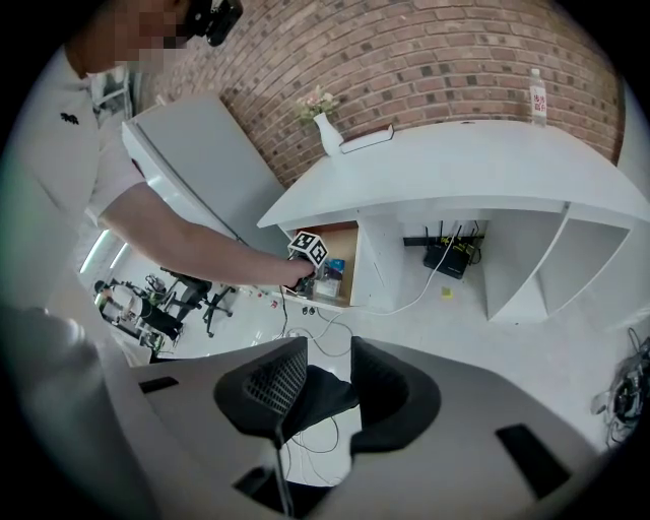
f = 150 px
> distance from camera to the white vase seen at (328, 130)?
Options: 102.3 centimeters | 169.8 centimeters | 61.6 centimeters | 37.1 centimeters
61.6 centimeters
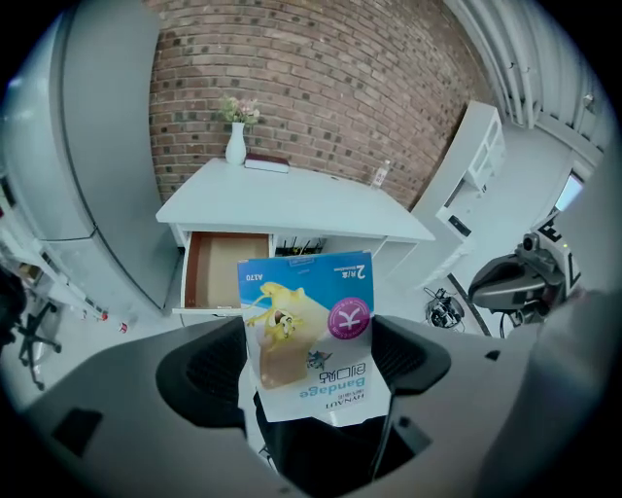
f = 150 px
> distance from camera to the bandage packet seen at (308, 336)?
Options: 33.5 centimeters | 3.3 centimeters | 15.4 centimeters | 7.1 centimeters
7.1 centimeters
